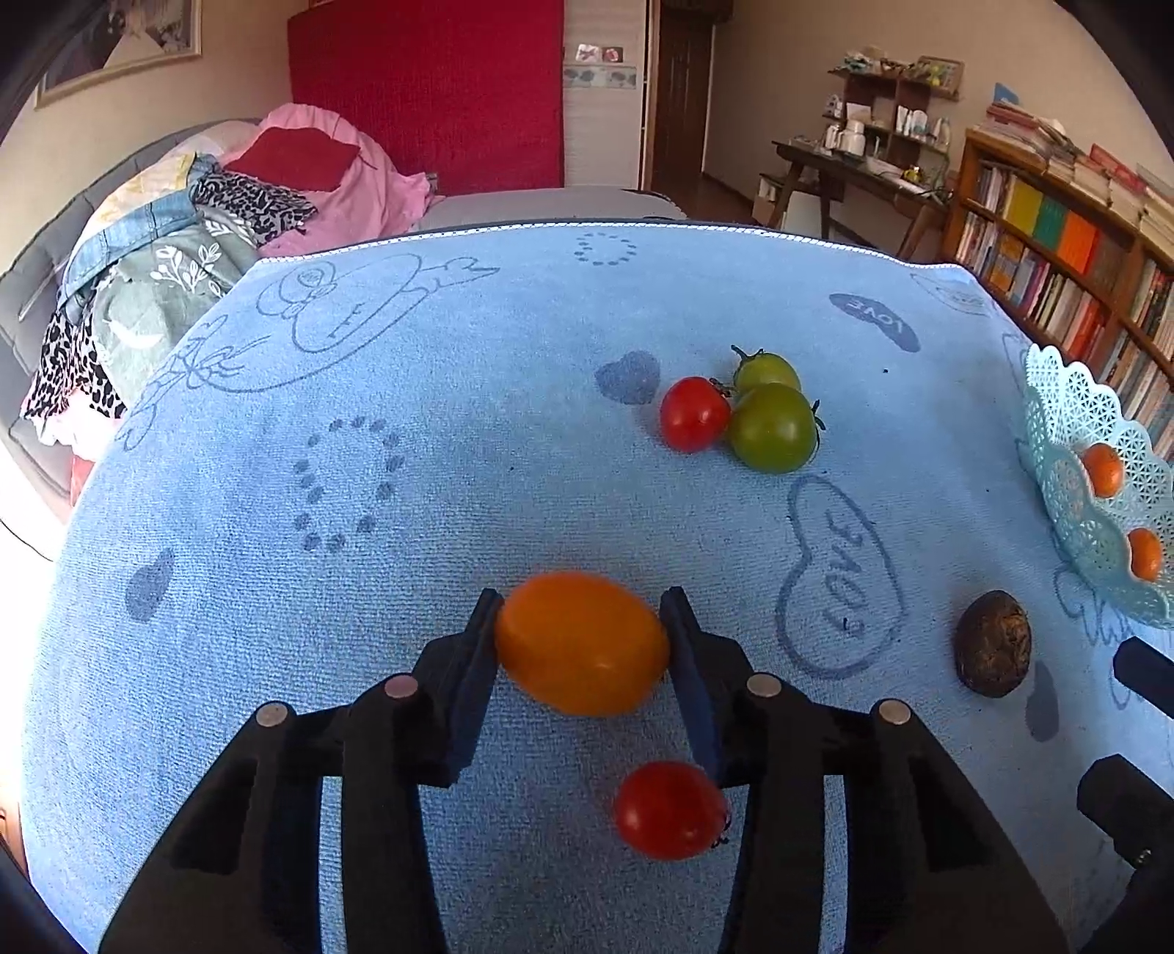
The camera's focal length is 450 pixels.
**Considering only the small red tomato near <695, 412> and the orange tomato near <580, 641>, is the small red tomato near <695, 412> in the foreground or the background?**
the background

**Suppose the image is mirrored so that its top and bottom trade places. Is the blue cloth near <393, 428> then on the right or left side?**
left

**A curtain is lowered over the photo from its top edge. Which of the small red tomato near <695, 412> or the orange tomato near <580, 641> gets covered first?**
the small red tomato

**Were the two exactly the same model, which would appear tinier in this gripper's view, the orange tomato near <580, 641> or the small red tomato near <695, 412>?**
the small red tomato

